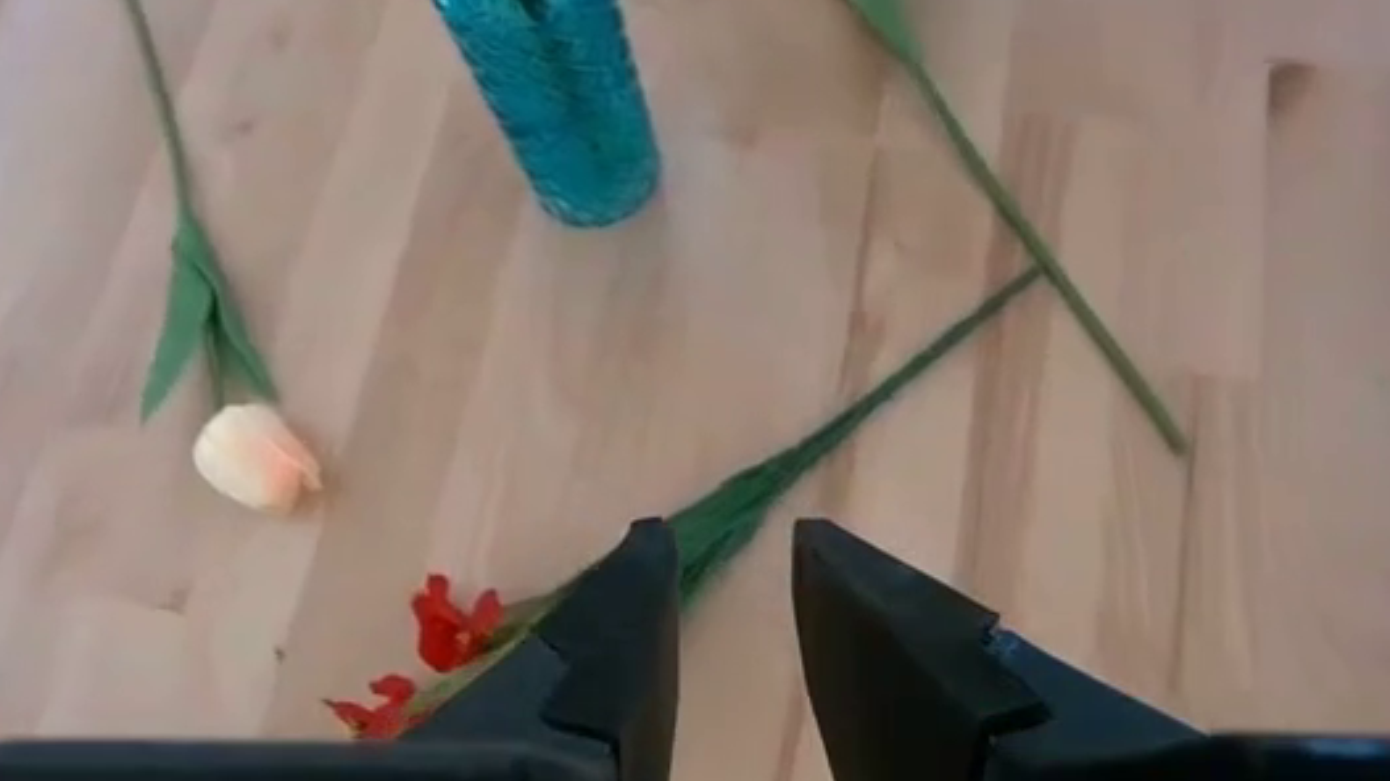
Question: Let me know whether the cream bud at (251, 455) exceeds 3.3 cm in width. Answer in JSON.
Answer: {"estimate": true}

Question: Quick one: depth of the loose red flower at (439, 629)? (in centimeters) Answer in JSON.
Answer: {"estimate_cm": 29.8}

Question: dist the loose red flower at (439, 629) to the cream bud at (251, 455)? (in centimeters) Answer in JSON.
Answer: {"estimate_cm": 9.9}

